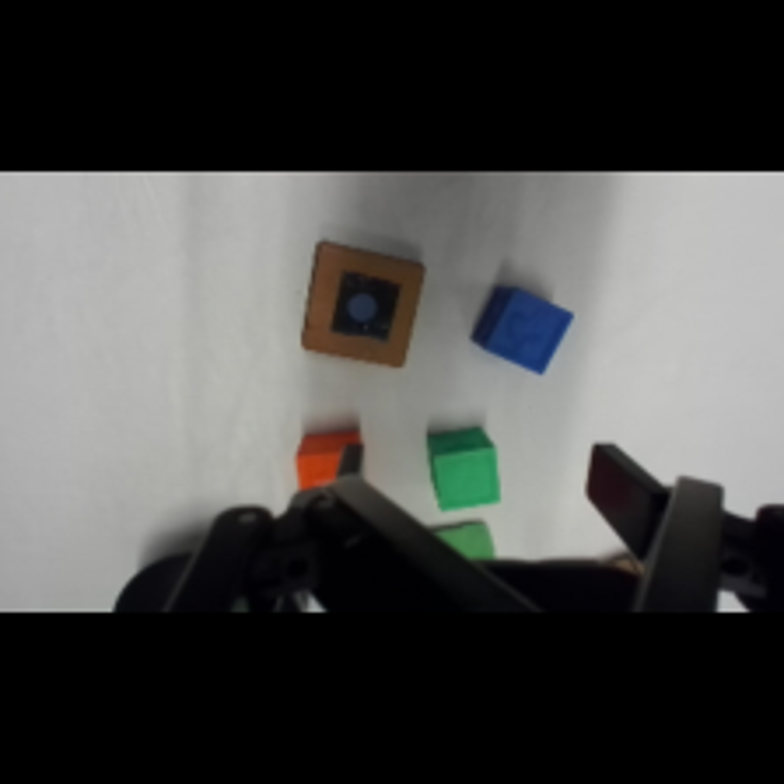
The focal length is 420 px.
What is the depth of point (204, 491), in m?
0.41
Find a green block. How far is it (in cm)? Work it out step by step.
Pixel: (463, 467)
Endpoints: (432, 474), (494, 465)
Size in pixels = √((494 − 432)² + (474 − 465)²) = 63 px
True size ≈ 5.4 cm
Depth = focal length × true size ÷ size in pixels = 420 × 5.4 ÷ 63 = 36.0 cm
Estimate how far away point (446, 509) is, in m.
0.37
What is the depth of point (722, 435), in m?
0.43
